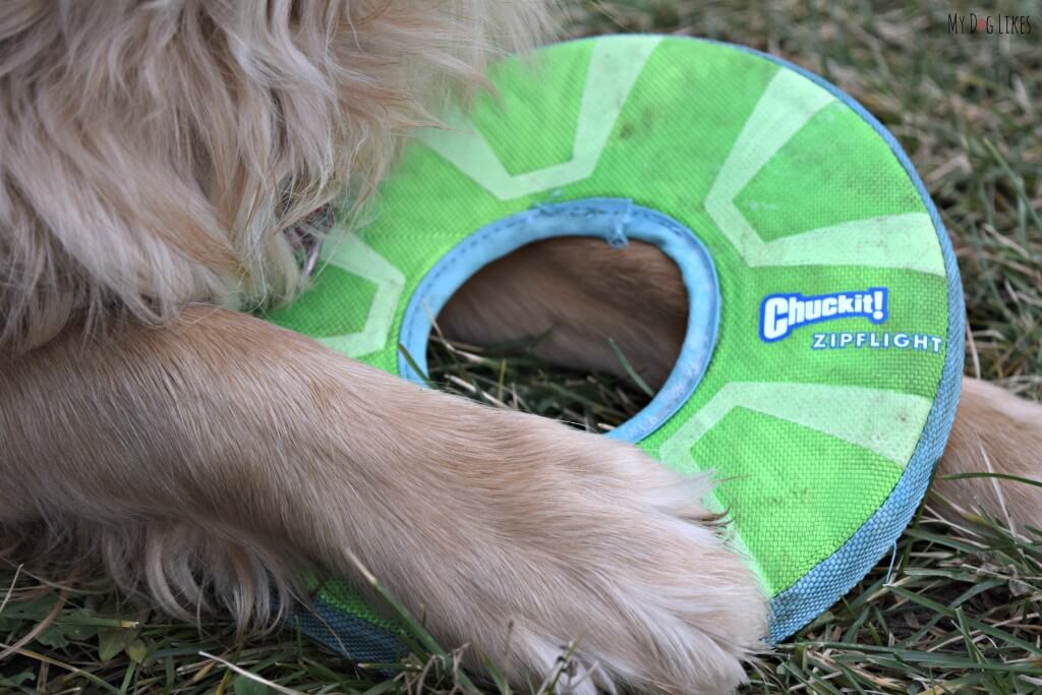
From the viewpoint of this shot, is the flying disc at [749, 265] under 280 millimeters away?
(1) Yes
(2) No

2

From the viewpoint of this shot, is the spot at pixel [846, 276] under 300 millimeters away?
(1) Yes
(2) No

2

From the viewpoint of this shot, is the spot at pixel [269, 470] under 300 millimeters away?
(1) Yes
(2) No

2

